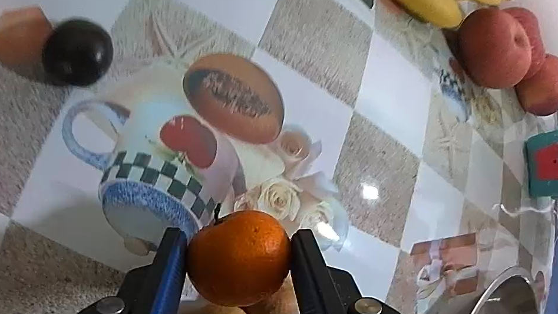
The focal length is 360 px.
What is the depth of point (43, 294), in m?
0.119
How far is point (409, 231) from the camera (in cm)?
20.3
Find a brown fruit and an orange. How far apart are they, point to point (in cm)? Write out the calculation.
Brown fruit: pixel (544, 92), depth ~ 29.5 cm
Orange: pixel (239, 258), depth ~ 10.4 cm
Gap in the image plane ~ 36.1 cm
Depth gap = 29.5 - 10.4 = 19.1 cm
Total distance = sqrt(gap in the image plane**2 + depth gap**2) = sqrt(36.1**2 + 19.1**2) = 40.8 cm
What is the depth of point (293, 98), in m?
0.181
